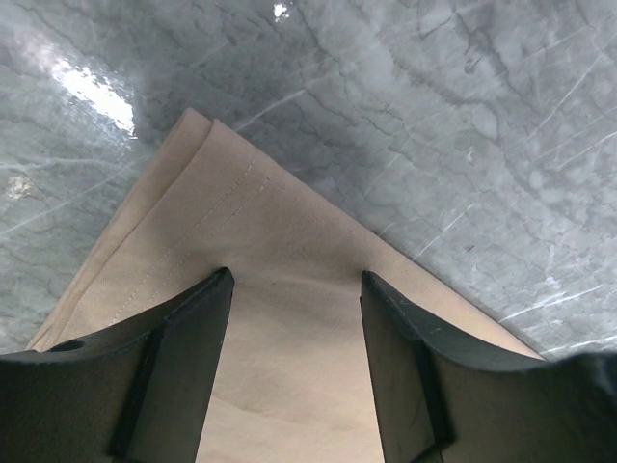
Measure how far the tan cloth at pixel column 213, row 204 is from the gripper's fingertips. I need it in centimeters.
about 4.2 centimetres
